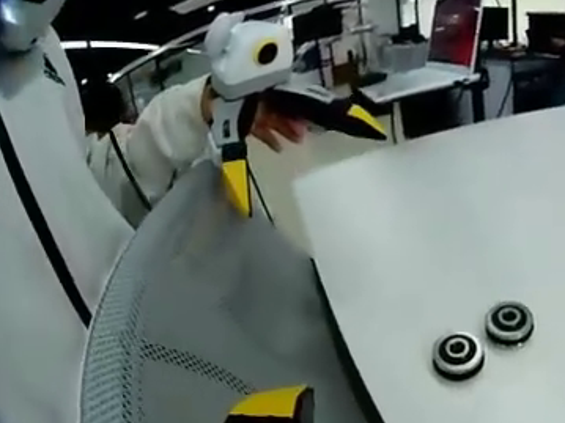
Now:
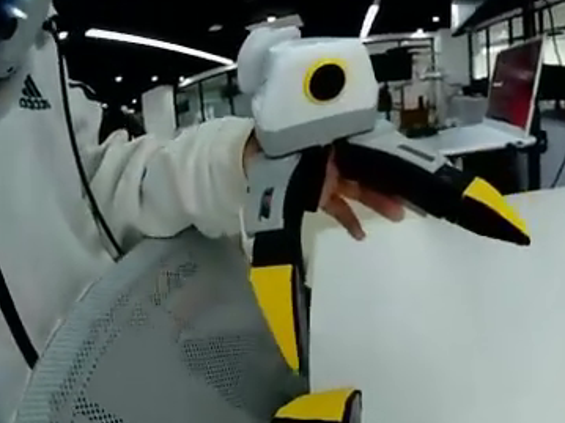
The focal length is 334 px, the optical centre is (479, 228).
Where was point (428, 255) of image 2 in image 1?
[402, 182]
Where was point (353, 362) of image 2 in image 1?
[362, 271]
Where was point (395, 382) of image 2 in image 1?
[403, 278]
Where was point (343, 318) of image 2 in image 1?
[343, 241]
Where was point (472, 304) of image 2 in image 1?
[450, 212]
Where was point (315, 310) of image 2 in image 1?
[314, 241]
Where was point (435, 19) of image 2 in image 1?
out of view
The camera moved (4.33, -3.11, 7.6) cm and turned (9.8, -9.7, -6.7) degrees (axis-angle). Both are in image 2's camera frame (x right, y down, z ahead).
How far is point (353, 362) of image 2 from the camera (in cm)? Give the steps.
In image 1: (362, 271)
Lens distortion: too large to triangulate
Depth ≈ 29.0 cm
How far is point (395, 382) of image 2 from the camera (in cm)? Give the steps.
In image 1: (403, 278)
Lens distortion: too large to triangulate
Depth ≈ 26.9 cm
